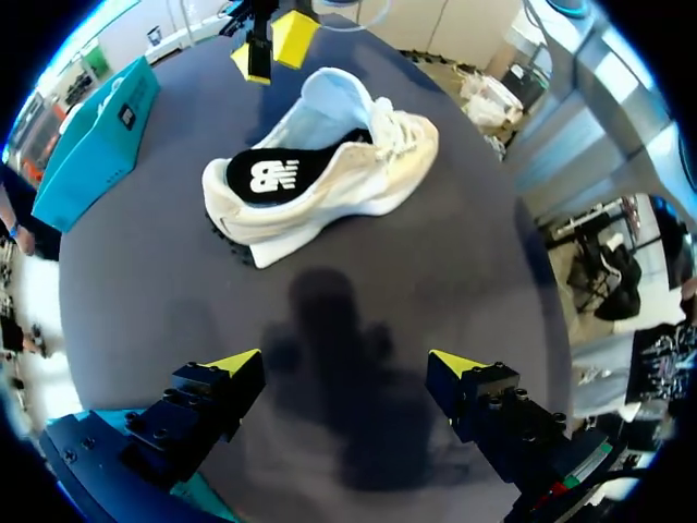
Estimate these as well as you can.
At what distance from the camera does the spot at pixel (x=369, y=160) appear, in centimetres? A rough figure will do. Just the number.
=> 18
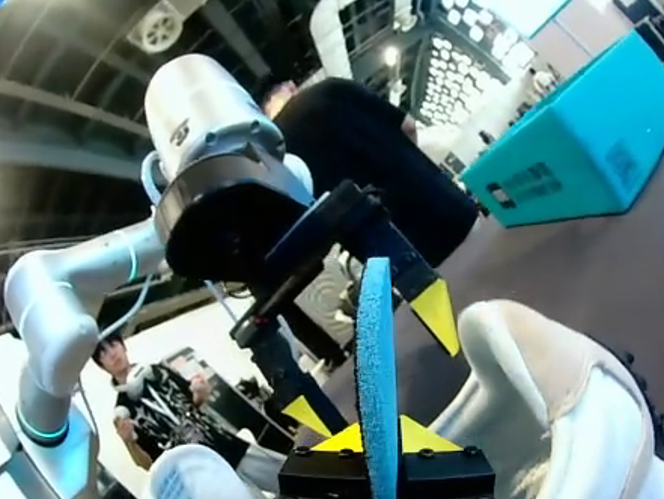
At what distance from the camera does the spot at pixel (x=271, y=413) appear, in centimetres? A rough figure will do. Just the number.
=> 311
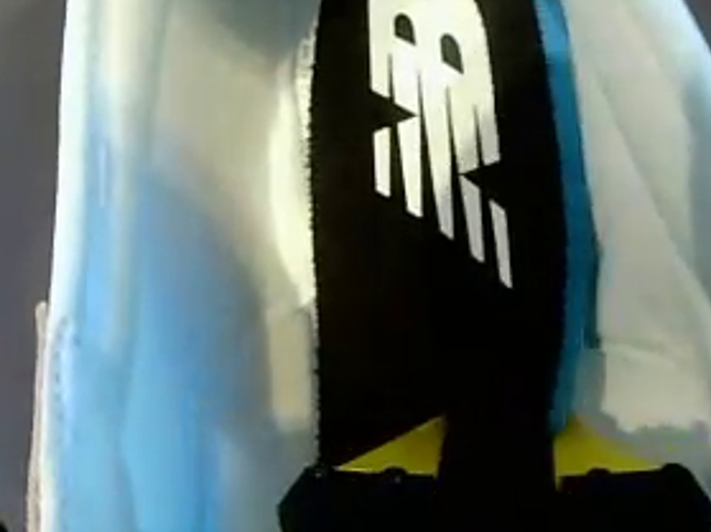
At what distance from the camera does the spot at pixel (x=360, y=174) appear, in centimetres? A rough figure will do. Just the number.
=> 11
